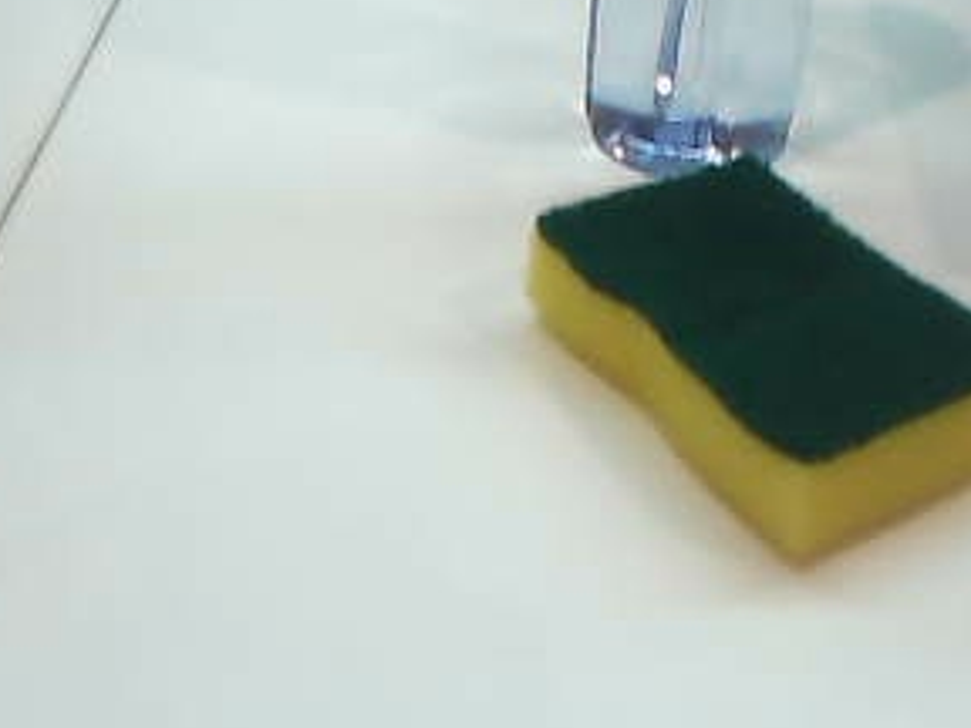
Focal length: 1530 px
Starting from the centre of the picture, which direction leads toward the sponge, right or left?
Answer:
right
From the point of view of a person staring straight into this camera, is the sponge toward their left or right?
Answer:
left
